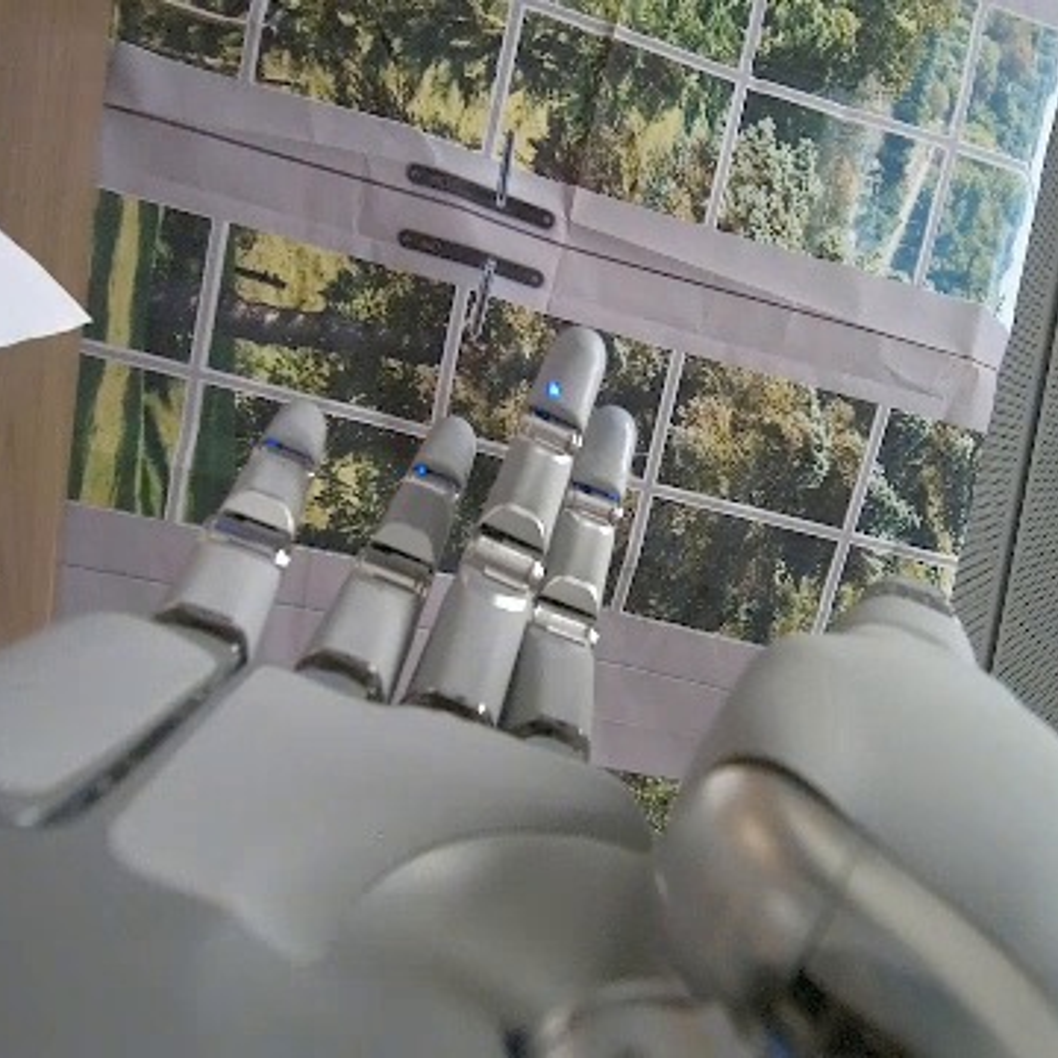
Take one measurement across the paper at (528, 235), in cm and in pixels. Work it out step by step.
Real size ≈ 77.9 cm
Edges: (106, 113), (996, 370)
Size in pixels = √((996 − 106)² + (370 − 113)²) = 926 px
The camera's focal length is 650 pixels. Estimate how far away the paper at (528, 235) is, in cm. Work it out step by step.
Distance = focal length × real size / size in pixels = 650 × 77.9 / 926 = 54.7 cm
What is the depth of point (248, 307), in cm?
54.0
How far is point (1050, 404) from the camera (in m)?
1.31
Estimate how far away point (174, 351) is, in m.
0.54
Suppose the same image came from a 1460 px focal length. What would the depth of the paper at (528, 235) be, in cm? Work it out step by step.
Distance = focal length × real size / size in pixels = 1460 × 77.9 / 926 = 122.8 cm
